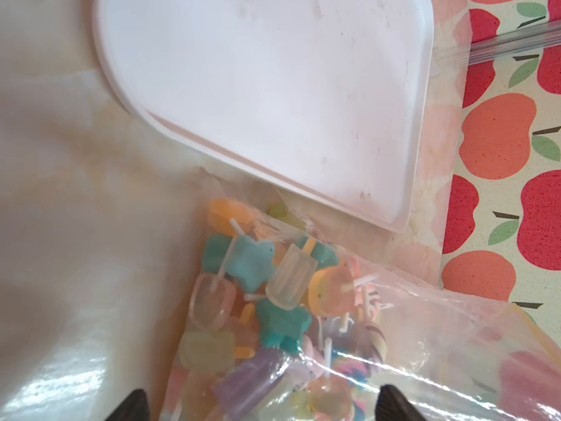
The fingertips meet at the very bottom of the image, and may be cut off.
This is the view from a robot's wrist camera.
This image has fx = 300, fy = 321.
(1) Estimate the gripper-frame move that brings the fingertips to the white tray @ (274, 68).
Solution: To get to the white tray: 9 millimeters to the right, 90 millimeters up and 132 millimeters forward.
